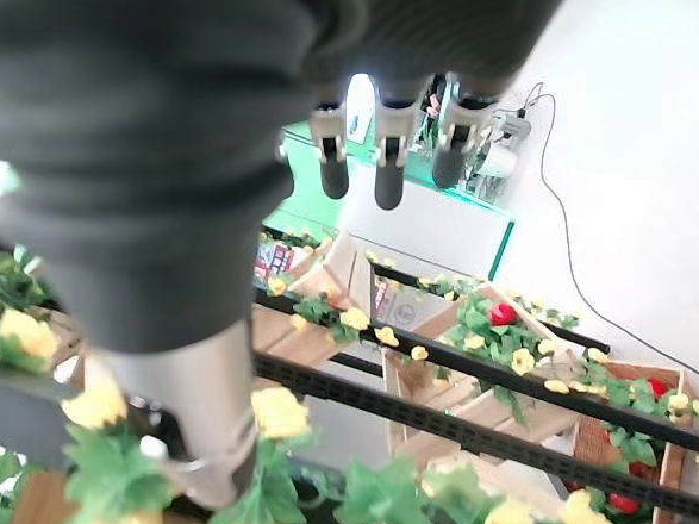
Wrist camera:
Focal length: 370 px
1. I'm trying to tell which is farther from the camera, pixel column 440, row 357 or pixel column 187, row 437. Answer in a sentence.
Comparing pixel column 440, row 357 with pixel column 187, row 437, the object at greater depth is pixel column 440, row 357.
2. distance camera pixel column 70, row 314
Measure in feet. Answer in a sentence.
Seen from the camera, pixel column 70, row 314 lies at a depth of 0.2 ft.
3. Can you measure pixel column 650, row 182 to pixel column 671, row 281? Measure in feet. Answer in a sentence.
Going straight from pixel column 650, row 182 to pixel column 671, row 281 covers 1.6 ft.
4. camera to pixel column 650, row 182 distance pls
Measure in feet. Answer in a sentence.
The image puts pixel column 650, row 182 at a depth of 4.9 ft.
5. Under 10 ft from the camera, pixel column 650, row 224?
yes
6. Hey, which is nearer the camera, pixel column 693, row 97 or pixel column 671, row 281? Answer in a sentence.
Comparing how far pixel column 693, row 97 and pixel column 671, row 281 are from the camera, the nearer is pixel column 671, row 281.
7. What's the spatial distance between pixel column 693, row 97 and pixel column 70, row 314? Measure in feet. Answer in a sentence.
The vector from pixel column 693, row 97 to pixel column 70, row 314 has a length of 6.4 ft.
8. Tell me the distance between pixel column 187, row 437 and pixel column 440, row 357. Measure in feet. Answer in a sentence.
As the crow flies, pixel column 187, row 437 to pixel column 440, row 357 is 2.2 ft.
